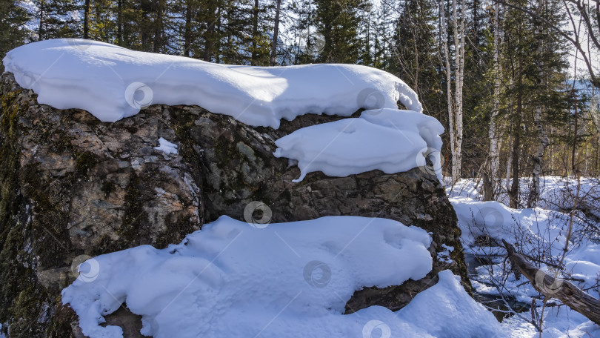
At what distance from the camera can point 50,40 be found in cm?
298

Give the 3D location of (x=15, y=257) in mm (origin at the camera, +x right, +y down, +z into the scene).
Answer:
(-2083, 649, 2328)

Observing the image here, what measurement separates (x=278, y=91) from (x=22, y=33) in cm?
1811

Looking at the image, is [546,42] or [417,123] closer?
[417,123]

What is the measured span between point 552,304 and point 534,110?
280 inches

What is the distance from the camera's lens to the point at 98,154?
2311mm

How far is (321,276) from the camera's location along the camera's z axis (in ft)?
7.79

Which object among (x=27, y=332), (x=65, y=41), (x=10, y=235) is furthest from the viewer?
(x=65, y=41)

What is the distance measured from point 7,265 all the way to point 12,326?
48cm

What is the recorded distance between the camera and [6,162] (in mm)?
2664

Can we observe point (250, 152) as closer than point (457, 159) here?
Yes

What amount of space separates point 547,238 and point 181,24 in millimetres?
13986

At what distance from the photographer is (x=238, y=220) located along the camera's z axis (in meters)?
2.68

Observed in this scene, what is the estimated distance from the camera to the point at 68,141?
7.53ft

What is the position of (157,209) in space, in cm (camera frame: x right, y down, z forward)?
(-105, 30, 234)

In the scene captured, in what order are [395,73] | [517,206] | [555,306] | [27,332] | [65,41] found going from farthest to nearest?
[395,73]
[517,206]
[555,306]
[65,41]
[27,332]

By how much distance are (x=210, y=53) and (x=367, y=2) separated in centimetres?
684

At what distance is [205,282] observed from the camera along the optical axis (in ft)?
6.76

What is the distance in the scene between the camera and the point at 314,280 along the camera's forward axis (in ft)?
7.67

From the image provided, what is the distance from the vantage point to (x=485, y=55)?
12.2m

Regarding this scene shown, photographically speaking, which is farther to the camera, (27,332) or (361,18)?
(361,18)

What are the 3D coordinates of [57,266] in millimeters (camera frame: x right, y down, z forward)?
(-1613, 648, 2111)

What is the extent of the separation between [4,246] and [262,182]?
205cm
